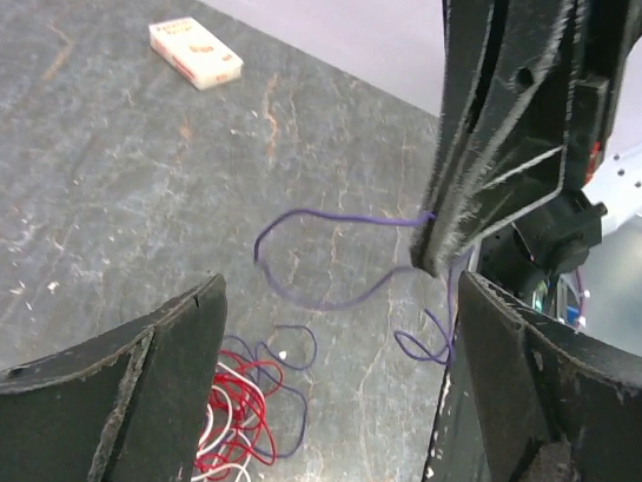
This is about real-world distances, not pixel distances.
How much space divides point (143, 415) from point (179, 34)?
61.7 cm

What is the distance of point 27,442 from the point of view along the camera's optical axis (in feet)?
0.196

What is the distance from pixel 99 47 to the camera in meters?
0.591

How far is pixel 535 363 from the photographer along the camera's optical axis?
0.088 meters

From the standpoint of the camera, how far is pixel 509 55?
0.163 metres

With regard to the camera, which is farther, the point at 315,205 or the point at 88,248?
the point at 315,205

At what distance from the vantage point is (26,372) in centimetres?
7.8

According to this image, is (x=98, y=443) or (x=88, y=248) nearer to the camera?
(x=98, y=443)

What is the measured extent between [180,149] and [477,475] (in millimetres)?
445

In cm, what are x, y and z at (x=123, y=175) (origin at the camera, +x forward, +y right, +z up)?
(48.6, -20.4, 6.8)

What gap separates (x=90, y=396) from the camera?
73 millimetres

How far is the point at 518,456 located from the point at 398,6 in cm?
67.8

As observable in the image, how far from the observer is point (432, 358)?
0.454 meters

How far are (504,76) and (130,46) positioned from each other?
22.79 inches

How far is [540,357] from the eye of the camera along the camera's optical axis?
0.086 metres

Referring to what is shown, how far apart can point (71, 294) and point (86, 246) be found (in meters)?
0.049

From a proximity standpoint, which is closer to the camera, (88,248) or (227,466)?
(227,466)

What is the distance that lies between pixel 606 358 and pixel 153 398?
0.283ft

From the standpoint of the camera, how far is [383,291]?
1.592 ft

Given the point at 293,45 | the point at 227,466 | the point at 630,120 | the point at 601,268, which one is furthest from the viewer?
the point at 293,45

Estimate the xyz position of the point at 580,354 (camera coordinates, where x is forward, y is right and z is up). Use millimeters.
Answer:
(81, 47, -20)

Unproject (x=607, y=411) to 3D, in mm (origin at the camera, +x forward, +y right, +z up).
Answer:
(63, 41, -24)

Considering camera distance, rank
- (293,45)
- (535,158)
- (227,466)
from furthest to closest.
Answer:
(293,45)
(227,466)
(535,158)
